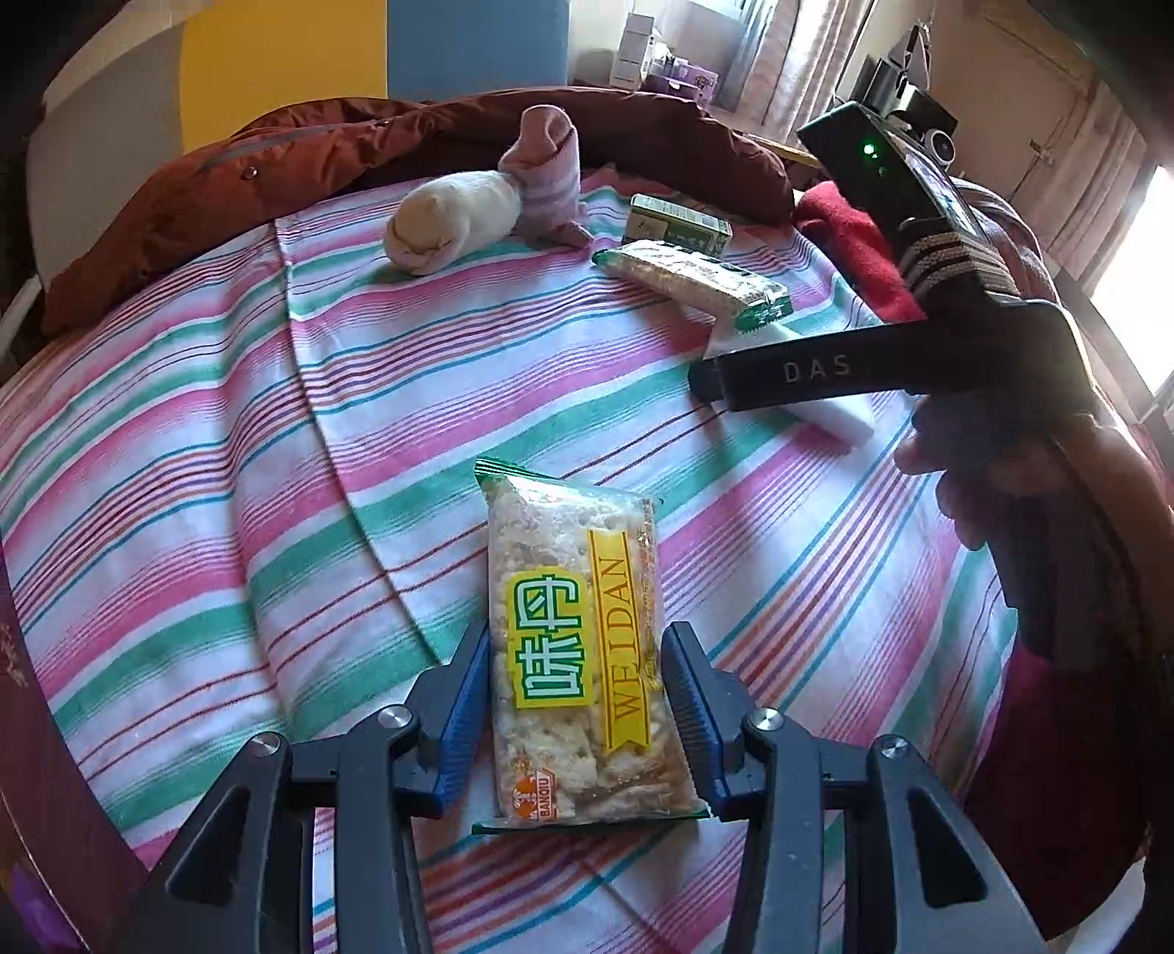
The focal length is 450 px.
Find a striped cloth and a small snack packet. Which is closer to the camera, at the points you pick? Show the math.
Striped cloth: at (242, 508), depth ≈ 13.3 cm
Small snack packet: at (585, 733), depth ≈ 9.8 cm
Comparison: 9.8 < 13.3
Closer to the camera: small snack packet
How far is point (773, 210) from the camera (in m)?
0.336
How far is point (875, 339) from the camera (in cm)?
10.7
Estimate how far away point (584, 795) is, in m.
0.092
